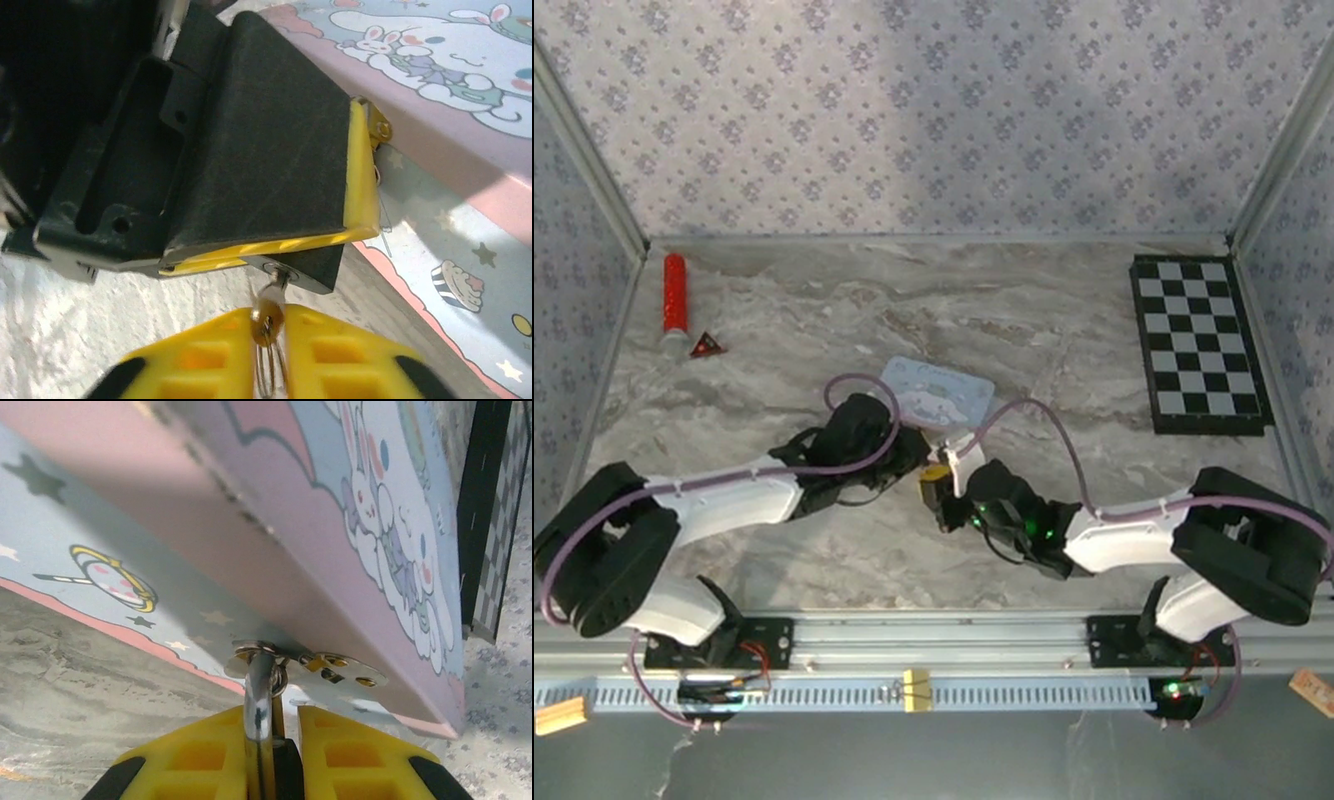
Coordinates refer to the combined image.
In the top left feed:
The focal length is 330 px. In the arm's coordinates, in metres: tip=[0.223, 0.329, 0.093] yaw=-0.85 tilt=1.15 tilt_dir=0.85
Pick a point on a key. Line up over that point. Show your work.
Key: pixel (266, 320)
Going straight down, the gripper lands at: (271, 322)
Offset right in the image ~ 0.002 m
Offset up in the image ~ -0.003 m
Image right, in the arm's axes = (cos(yaw), sin(yaw)) = (cos(-0.85), sin(-0.85)) = (0.660, -0.751)
Image up, in the arm's axes = (-sin(yaw), cos(yaw)) = (0.751, 0.660)
Move = offset right * image right + offset up * image up = 0.002 * (0.660, -0.751) + (-0.003) * (0.751, 0.660) = (-0.001, -0.003) m
Goal = tip + move = (0.223, 0.329) + (-0.001, -0.003) = (0.222, 0.326) m
Length of the move = sqrt((-0.001)**2 + (-0.003)**2) = 0.003 m
Already lined up (within 0.02 m)? 0.003 < 0.02, so yes
